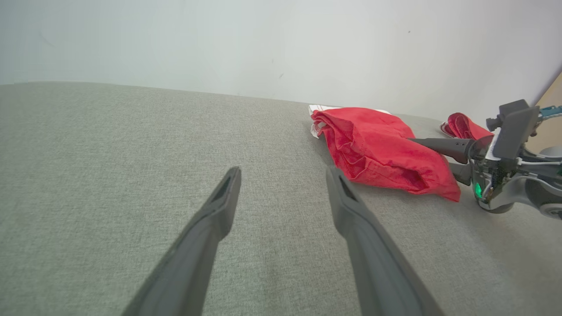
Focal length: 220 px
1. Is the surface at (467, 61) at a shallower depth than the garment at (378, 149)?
No
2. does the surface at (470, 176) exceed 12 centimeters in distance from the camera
Yes
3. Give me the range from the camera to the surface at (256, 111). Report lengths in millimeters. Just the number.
362
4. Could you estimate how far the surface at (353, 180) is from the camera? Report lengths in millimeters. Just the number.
226
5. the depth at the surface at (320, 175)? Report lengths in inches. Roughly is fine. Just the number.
10
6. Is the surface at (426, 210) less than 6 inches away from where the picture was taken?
No
